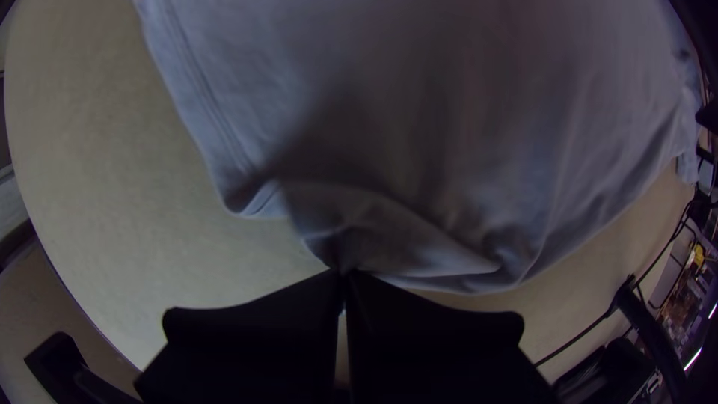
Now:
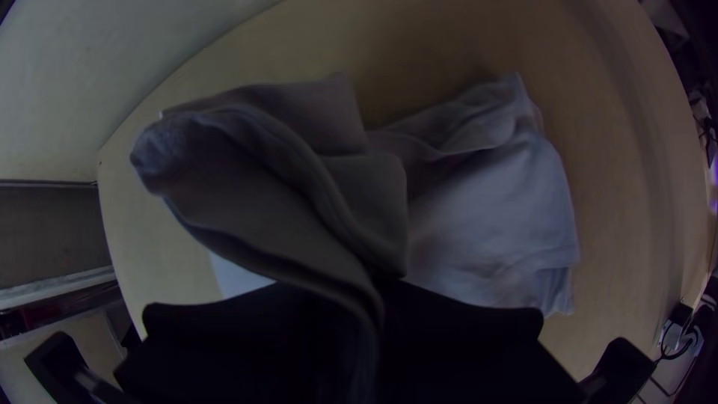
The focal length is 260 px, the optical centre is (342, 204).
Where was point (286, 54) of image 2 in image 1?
out of view
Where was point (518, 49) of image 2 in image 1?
out of view
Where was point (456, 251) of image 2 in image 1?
out of view
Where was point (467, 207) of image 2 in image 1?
out of view
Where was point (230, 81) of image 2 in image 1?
out of view
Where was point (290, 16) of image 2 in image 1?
out of view
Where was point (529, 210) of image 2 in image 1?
out of view
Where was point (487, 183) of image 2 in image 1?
out of view
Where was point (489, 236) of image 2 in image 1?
out of view
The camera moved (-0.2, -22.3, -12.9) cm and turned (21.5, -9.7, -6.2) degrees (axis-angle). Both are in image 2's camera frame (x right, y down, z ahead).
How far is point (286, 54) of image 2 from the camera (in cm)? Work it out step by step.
In image 1: out of view, so can't triangulate
Depth: about 24.3 cm
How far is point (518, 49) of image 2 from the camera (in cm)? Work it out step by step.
In image 1: out of view, so can't triangulate
Depth: about 20.6 cm
